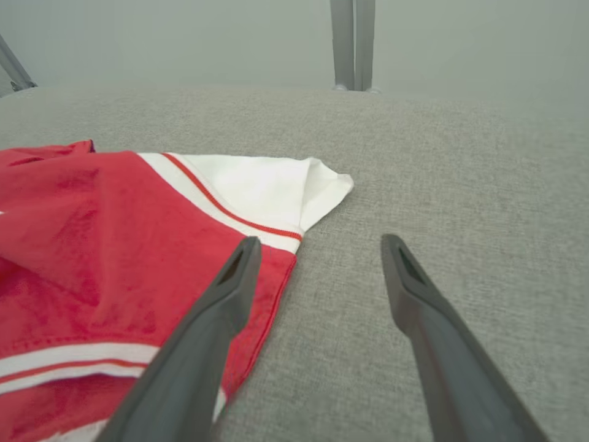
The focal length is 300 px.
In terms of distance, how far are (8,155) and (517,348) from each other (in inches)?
11.15

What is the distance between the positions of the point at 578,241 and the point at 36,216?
0.265 metres

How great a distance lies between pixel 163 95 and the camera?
34.6cm

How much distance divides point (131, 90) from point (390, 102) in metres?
0.308

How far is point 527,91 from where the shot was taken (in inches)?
18.44

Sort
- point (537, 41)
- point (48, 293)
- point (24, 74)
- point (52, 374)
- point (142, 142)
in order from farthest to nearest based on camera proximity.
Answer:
point (24, 74), point (537, 41), point (142, 142), point (48, 293), point (52, 374)

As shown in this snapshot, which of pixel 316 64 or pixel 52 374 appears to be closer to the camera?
pixel 52 374

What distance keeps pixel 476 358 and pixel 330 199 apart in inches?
4.77

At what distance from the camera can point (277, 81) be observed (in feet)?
2.116

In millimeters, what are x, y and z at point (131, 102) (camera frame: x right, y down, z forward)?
(-181, -132, 342)

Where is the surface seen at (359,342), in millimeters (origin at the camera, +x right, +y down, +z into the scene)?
(28, 51, 127)

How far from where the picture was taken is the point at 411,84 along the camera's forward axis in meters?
0.537

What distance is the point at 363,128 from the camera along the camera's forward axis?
24.1 centimetres

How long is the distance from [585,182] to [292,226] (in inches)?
7.11

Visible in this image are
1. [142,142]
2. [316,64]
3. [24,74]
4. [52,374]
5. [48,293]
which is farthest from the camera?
[24,74]

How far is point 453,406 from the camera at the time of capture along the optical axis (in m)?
0.057

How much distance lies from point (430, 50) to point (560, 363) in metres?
0.521

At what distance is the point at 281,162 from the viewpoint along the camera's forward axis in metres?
0.182

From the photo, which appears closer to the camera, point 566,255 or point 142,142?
point 566,255

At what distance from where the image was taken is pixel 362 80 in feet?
1.877

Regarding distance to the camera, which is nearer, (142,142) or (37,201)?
(37,201)

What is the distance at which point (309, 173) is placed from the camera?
17.7 centimetres

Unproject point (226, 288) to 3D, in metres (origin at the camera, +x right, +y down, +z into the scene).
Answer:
(-0.018, 0.018, 0.083)
